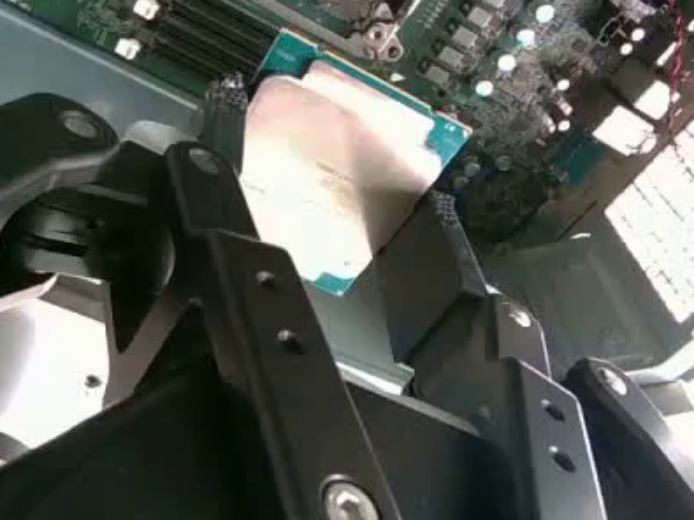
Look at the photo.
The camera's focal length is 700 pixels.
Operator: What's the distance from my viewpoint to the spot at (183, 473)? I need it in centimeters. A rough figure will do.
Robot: 7cm
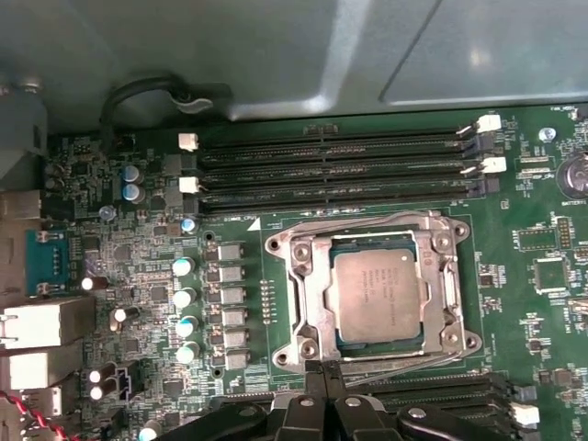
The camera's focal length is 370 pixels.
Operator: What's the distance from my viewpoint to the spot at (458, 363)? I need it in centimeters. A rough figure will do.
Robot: 18cm
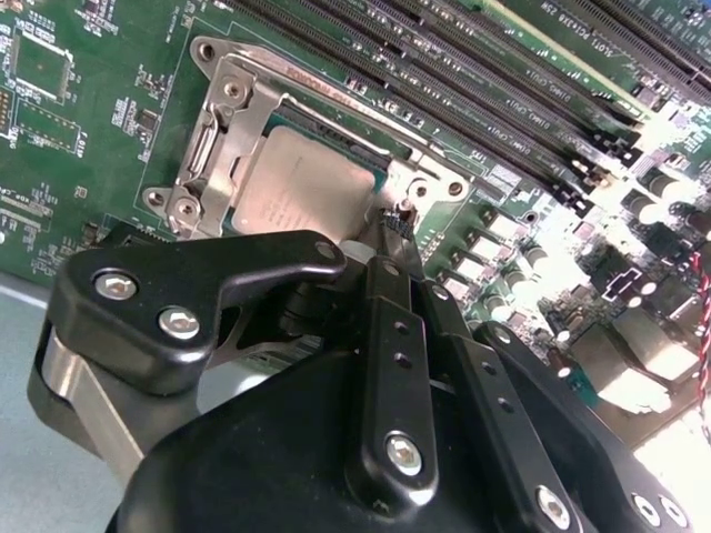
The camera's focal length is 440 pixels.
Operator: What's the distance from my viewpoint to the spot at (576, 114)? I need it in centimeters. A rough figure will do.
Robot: 14cm
